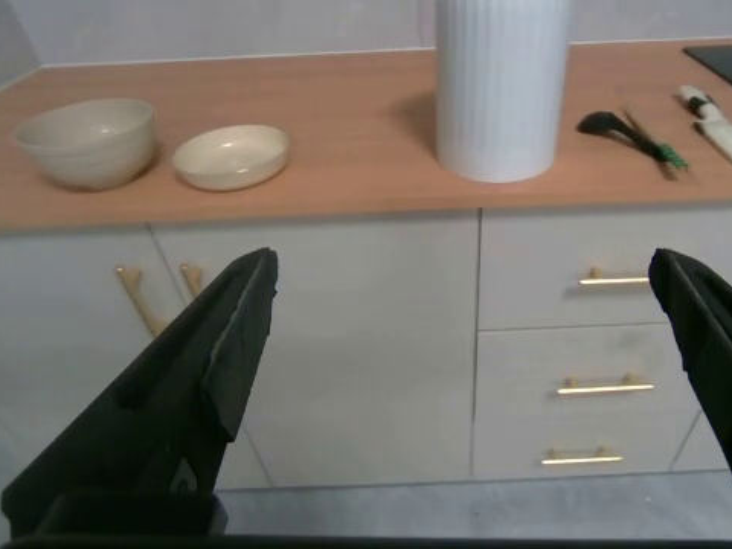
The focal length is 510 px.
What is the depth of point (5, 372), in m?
0.74
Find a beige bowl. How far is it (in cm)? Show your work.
Position in the image: (237, 154)
Endpoints: (174, 157), (287, 157)
Span in the image = 287 - 174 = 113 px
Real span ≈ 13.7 cm
Depth = focal length · real span / span in the image = 510 · 13.7 / 113 = 61.8 cm
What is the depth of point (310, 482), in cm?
98.1
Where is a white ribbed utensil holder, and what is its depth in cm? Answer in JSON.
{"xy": [500, 35], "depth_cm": 46.5}
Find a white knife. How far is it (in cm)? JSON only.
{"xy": [714, 127], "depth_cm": 65.0}
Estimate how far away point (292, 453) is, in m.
0.91
